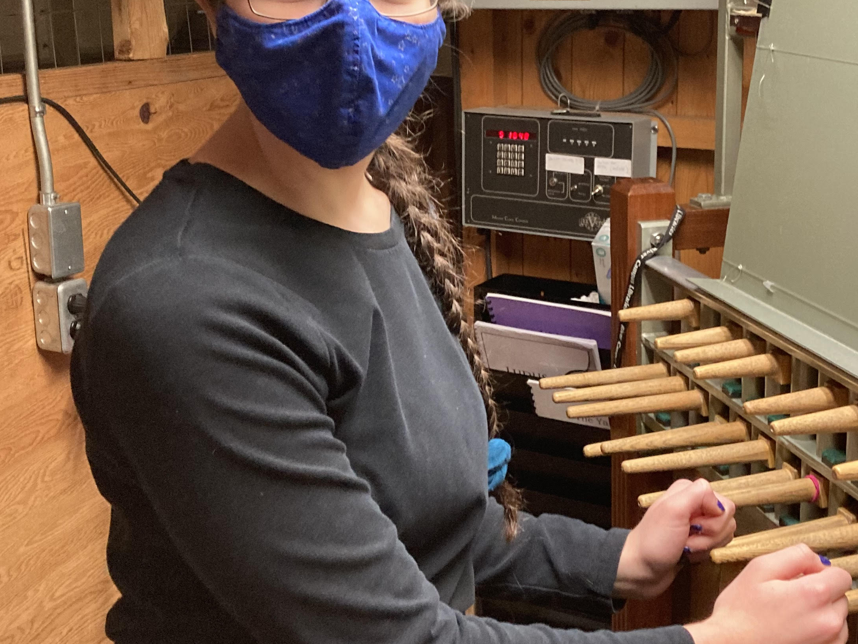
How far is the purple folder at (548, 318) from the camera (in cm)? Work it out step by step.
Endpoints: (487, 313), (611, 330)
Real size ≈ 21.9 cm
Size in the image = sqrt((611 - 487)^2 + (330 - 313)^2) = 125 px
Focal length ≈ 1210 px
Distance from the camera = focal length * real size / size in the image = 1210 * 21.9 / 125 = 212.0 cm
